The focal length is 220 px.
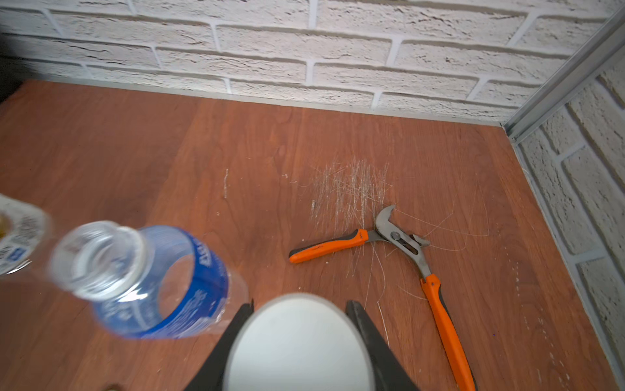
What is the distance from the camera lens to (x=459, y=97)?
420 mm

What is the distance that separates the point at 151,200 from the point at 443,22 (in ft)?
1.657

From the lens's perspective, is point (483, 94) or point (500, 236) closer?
point (500, 236)

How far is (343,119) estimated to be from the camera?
16.85 inches

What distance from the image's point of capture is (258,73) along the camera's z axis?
42.1 cm

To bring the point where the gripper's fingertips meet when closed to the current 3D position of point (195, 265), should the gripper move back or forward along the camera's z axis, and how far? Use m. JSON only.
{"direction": "forward", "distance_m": 0.036}

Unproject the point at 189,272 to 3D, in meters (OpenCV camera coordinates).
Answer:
(-0.064, 0.043, 0.126)

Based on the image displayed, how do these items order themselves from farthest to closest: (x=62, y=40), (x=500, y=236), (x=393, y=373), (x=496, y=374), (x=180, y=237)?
1. (x=62, y=40)
2. (x=500, y=236)
3. (x=496, y=374)
4. (x=180, y=237)
5. (x=393, y=373)

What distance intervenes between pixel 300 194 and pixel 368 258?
0.430ft

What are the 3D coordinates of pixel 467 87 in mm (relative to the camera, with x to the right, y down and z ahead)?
(306, -179, 402)

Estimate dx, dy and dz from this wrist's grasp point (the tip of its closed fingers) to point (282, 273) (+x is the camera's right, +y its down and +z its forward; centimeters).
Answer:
(-2.6, 4.8, 19.0)

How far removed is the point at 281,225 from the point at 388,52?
321 mm

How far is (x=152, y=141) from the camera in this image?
389 millimetres

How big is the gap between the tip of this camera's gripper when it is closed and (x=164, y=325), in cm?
7.9

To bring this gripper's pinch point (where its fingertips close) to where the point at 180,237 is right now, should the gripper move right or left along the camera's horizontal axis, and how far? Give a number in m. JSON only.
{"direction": "left", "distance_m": 0.076}

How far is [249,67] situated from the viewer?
413 mm

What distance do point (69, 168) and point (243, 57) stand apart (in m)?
0.337

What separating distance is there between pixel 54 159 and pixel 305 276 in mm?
451

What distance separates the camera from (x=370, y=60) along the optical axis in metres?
0.383

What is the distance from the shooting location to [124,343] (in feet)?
0.811

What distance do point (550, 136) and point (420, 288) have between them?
318 millimetres

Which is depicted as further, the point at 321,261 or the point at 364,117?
the point at 364,117

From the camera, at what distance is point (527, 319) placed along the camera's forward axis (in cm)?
27.1

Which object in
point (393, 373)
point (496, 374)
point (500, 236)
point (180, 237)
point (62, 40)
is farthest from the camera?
point (62, 40)

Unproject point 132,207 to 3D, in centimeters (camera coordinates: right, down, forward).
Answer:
(-25.1, 2.2, 32.7)

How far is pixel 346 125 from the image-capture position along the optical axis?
421 mm

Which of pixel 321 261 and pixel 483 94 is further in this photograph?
pixel 483 94
